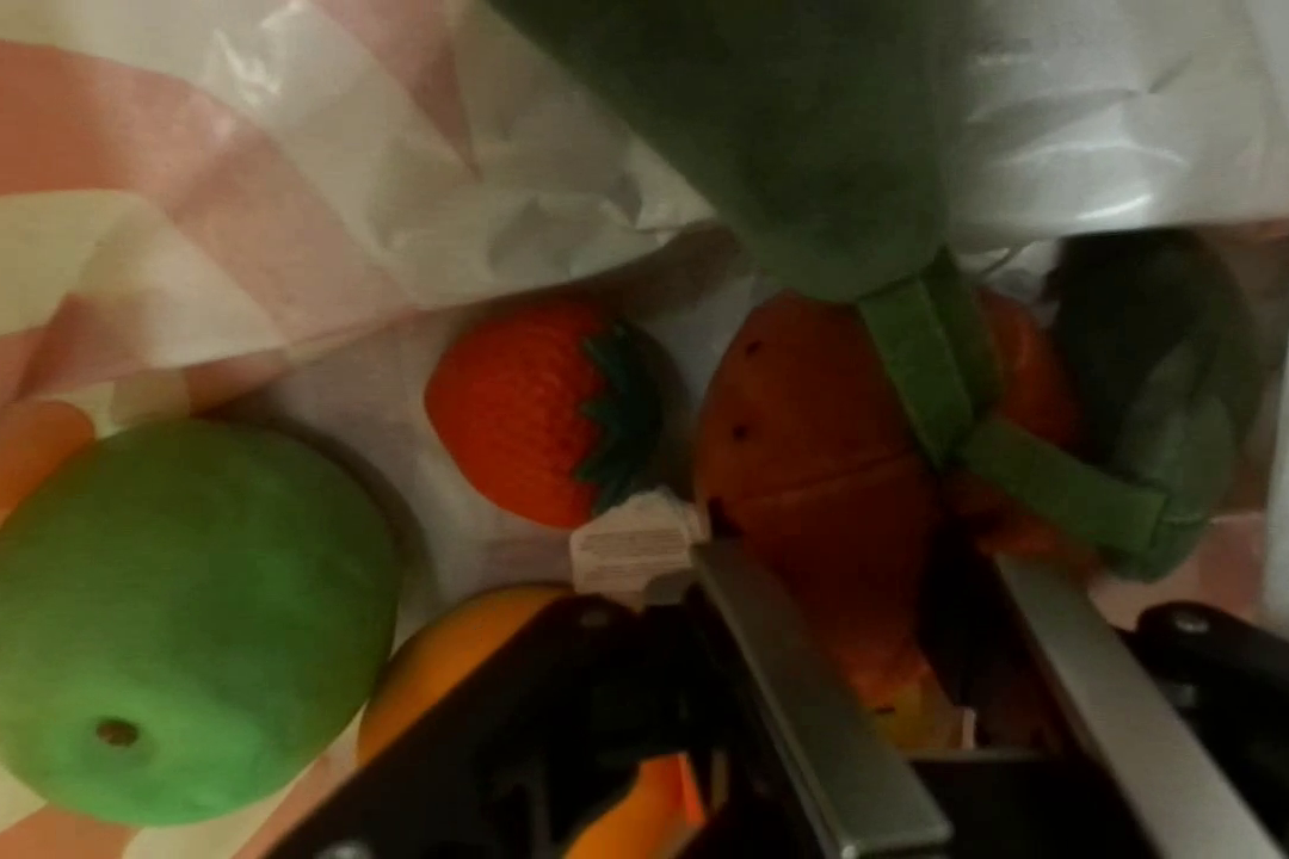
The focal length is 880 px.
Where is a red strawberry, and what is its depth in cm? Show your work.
Pixel: (512, 412)
Edges: (457, 465), (645, 355)
Span in pixels = sqrt((645 - 457)^2 + (465 - 355)^2) = 218 px
Real span: about 4.5 cm
Depth = focal length * real span / span in pixels = 880 * 4.5 / 218 = 18.2 cm
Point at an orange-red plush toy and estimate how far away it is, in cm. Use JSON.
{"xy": [810, 442], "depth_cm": 13.8}
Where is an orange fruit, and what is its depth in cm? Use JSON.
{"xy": [442, 655], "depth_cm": 20.3}
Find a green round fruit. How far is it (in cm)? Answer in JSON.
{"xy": [185, 620], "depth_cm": 16.6}
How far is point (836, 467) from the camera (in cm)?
13.6
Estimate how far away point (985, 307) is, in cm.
14.1
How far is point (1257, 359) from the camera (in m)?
0.13
